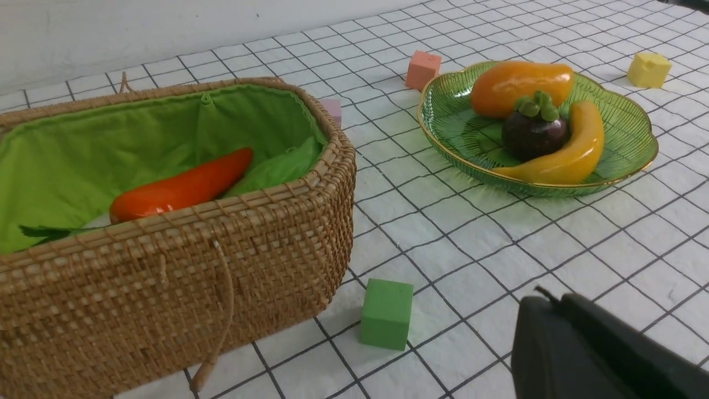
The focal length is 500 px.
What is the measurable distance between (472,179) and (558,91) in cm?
15.9

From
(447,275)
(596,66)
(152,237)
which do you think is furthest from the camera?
(596,66)

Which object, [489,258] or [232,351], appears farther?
[489,258]

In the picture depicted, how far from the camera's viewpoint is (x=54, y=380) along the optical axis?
0.30m

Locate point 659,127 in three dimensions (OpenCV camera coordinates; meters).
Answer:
(0.359, -0.093, 0.597)

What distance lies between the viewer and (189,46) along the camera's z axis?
71.8 centimetres

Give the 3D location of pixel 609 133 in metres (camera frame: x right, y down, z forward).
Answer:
(0.284, -0.082, 0.567)

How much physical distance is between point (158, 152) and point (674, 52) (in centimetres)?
75.5

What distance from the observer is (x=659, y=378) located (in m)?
0.08

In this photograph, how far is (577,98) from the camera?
609 millimetres

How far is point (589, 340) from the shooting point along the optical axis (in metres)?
0.09

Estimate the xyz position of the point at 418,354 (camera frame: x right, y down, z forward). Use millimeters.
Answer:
(43, 106, 358)

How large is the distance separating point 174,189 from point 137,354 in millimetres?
109

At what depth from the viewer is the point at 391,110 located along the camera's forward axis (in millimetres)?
612

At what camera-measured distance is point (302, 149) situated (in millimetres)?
359

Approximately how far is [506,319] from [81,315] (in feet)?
0.94

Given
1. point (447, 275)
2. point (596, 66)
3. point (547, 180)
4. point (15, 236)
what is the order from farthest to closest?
point (596, 66), point (547, 180), point (447, 275), point (15, 236)

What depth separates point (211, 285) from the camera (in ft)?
1.00

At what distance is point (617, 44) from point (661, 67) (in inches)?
5.43

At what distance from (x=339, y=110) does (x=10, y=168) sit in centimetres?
31.0

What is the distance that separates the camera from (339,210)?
342mm

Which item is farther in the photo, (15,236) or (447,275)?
(447,275)
